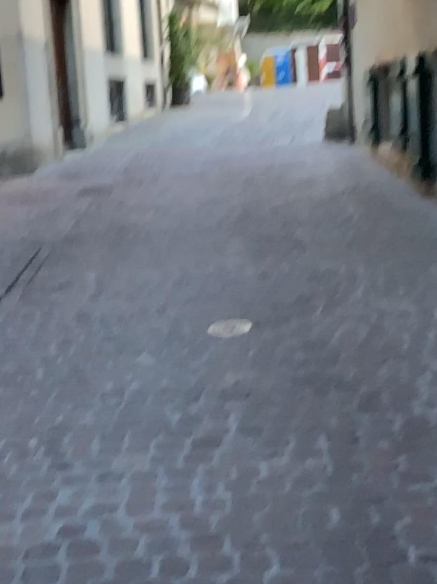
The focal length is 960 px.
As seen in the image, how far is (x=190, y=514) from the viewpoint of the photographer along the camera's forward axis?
9.14 feet

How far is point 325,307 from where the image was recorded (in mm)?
4550

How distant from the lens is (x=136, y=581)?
2474 mm

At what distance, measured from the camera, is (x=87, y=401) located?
3705mm

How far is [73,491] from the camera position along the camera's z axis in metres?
2.98

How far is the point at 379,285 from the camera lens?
15.5ft

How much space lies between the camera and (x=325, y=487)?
289 centimetres

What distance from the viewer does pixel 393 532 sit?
8.59 ft

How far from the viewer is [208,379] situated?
3865mm
